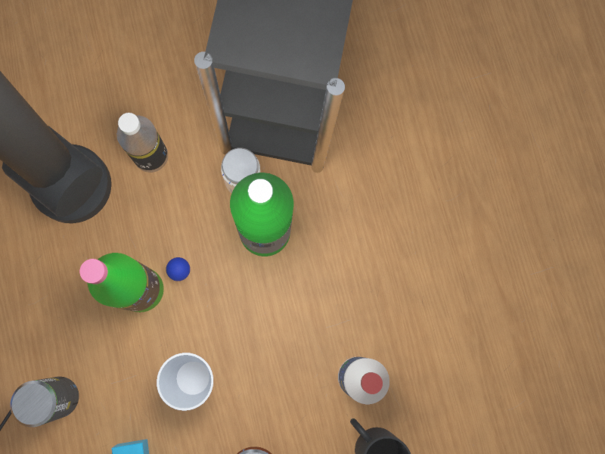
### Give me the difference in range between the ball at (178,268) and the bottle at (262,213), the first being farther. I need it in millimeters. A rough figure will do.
That's about 218 mm.

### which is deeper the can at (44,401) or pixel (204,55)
The can at (44,401) sits farther back.

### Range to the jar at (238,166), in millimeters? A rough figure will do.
That's 1056 mm.

